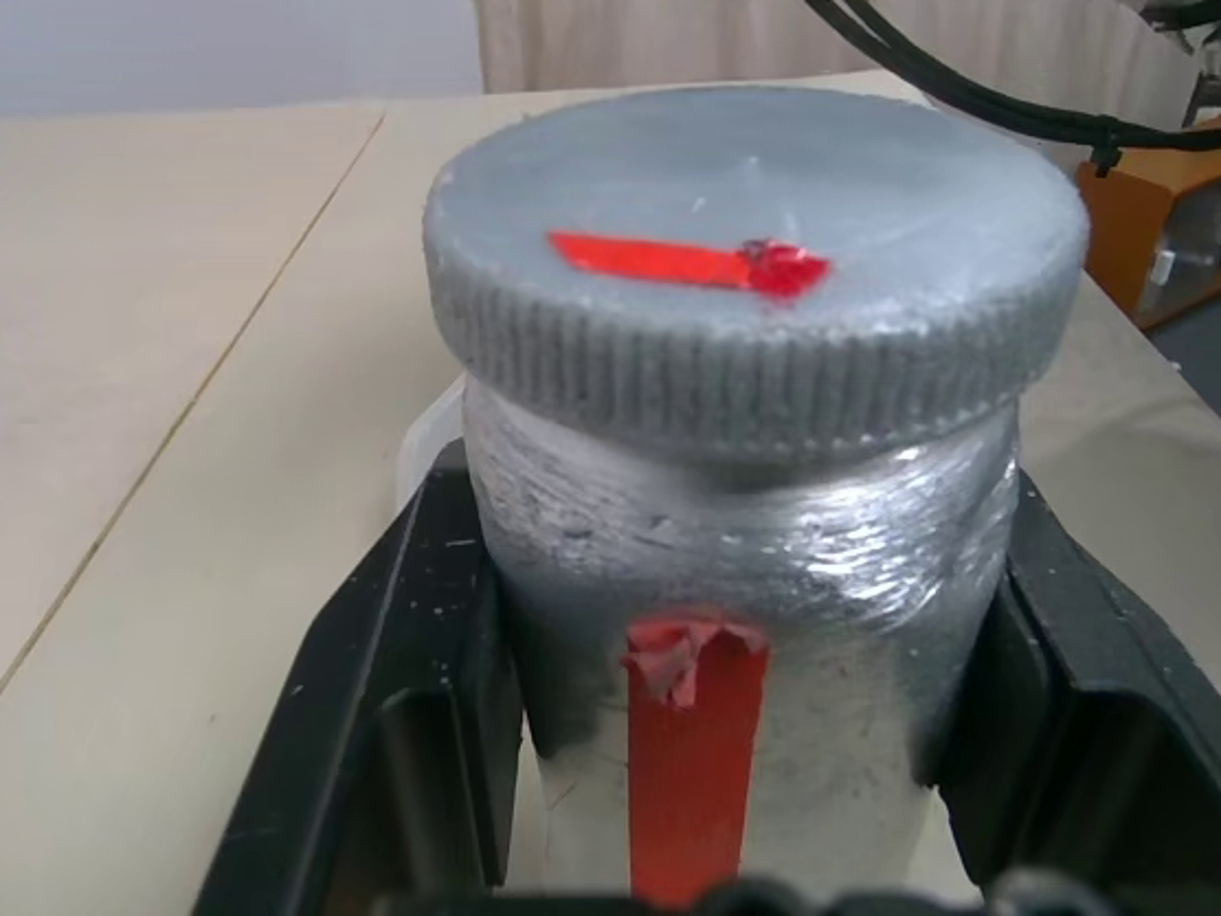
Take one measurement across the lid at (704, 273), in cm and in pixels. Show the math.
True size ≈ 4.3 cm
Edges: (429, 273), (1077, 273)
Size in the image = 1077 - 429 = 648 px
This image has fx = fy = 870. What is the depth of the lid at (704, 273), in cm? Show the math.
Distance from the camera = focal length * true size / size in the image = 870 * 4.3 / 648 = 5.8 cm
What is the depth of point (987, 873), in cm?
6.9
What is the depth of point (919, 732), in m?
0.067
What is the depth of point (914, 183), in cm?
6.4
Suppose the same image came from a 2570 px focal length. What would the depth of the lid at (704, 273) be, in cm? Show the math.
Distance from the camera = focal length * true size / size in the image = 2570 * 4.3 / 648 = 17.1 cm
